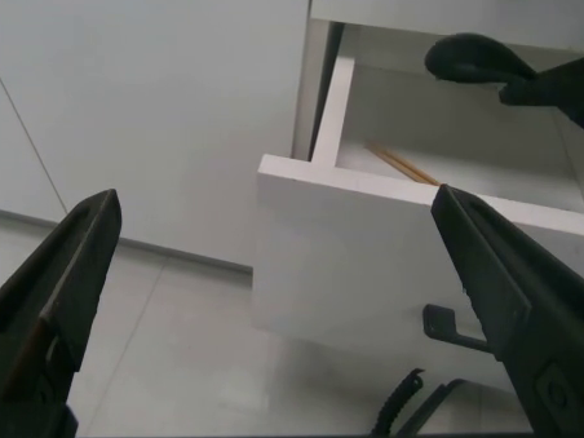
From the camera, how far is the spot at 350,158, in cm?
about 51.0 cm

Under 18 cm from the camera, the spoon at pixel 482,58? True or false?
false

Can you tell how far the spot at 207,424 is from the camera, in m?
about 0.593 m

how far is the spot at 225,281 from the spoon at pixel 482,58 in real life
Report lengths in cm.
about 56.2 cm

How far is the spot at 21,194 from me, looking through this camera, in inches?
about 24.6 in

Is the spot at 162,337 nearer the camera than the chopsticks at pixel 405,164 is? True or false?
false

